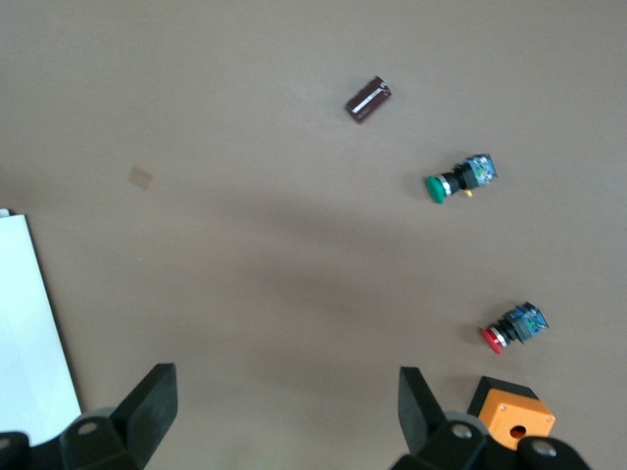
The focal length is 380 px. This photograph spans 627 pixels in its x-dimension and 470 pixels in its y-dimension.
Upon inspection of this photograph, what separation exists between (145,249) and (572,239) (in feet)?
1.929

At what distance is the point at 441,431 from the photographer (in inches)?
4.28

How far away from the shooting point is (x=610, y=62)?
1.489ft

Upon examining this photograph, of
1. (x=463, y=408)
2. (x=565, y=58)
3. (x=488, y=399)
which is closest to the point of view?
(x=565, y=58)

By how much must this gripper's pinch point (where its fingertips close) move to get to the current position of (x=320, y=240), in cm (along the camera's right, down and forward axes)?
(1.7, -5.4, 35.7)

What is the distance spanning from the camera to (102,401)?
598mm

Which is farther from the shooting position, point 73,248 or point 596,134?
point 73,248

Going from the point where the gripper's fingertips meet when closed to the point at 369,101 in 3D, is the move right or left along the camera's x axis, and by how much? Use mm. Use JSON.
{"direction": "right", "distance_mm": 75}

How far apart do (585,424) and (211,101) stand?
0.710m

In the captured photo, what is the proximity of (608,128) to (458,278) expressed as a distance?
263mm

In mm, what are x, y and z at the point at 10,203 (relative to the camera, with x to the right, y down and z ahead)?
(-434, -47, 533)

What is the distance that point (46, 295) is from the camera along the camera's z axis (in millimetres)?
552

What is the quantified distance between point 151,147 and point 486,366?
56.5 cm

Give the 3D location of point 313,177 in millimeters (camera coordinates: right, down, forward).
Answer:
(-4, -78, 503)

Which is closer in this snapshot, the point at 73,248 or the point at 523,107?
the point at 523,107

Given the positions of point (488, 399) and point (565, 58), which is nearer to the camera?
point (565, 58)

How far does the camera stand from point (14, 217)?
0.514 metres

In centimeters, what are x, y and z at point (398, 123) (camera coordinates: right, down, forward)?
(10.5, -14.4, 48.2)

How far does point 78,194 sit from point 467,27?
554mm

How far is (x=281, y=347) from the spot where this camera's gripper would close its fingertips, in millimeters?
412

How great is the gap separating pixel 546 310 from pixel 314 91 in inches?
17.17

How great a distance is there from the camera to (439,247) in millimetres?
515

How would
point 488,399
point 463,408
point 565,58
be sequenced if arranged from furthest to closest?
point 463,408 > point 488,399 > point 565,58

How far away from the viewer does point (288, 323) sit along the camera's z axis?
0.551 m

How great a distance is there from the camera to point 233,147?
499 mm

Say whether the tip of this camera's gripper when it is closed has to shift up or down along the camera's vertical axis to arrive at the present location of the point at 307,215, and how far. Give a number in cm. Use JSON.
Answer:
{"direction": "up", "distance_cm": 8.8}

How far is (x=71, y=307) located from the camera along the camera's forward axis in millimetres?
565
